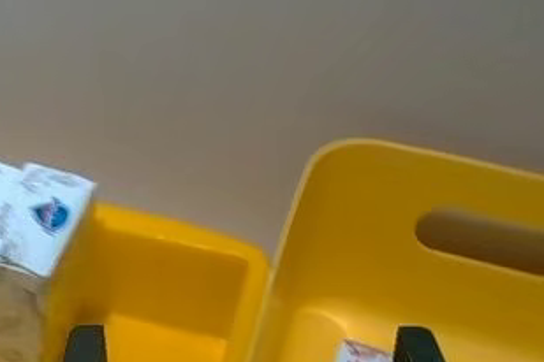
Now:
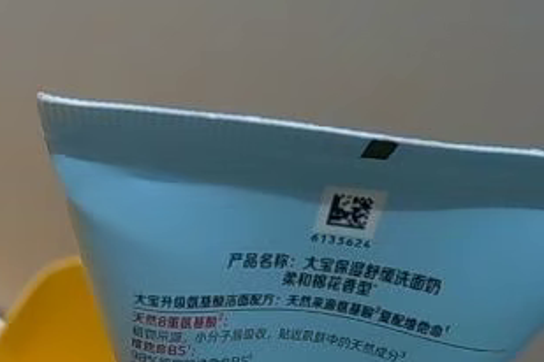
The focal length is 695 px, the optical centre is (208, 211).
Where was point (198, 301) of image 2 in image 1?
moved
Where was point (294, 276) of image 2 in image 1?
out of view
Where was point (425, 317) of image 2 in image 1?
out of view
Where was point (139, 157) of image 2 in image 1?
moved
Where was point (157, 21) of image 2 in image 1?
out of view
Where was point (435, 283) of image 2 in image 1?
out of view
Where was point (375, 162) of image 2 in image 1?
moved
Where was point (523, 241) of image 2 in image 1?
out of view
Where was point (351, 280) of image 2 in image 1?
out of view
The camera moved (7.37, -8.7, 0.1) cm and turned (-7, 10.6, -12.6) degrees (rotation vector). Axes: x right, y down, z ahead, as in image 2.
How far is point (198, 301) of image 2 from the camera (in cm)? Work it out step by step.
Match in image 1: it moved, so can't triangulate
Depth by eye: about 9.3 cm
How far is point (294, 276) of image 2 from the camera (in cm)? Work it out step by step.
Match in image 1: out of view, so can't triangulate
Depth by eye: about 8.9 cm
